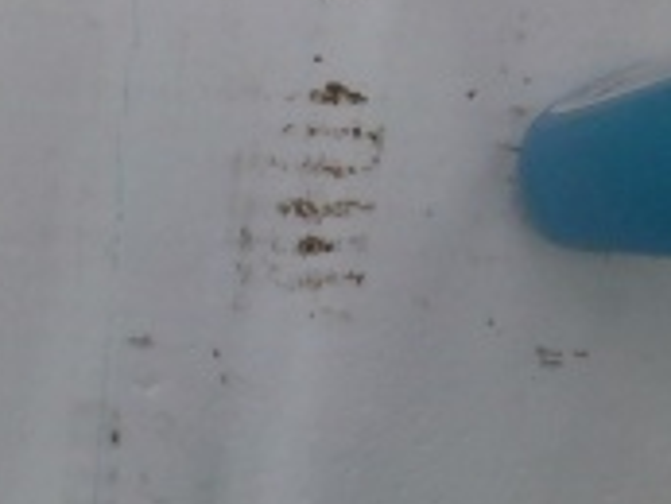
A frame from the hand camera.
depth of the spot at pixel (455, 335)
26.5 centimetres.
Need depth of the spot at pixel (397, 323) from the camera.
26.3 centimetres.
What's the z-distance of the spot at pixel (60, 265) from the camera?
25.2 centimetres.
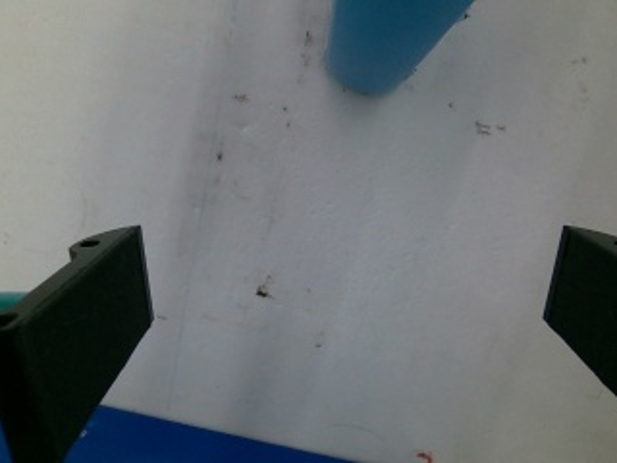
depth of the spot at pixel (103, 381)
7.9 centimetres.
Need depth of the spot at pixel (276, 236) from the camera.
22.4 centimetres.
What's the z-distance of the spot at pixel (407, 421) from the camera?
23.9 centimetres.
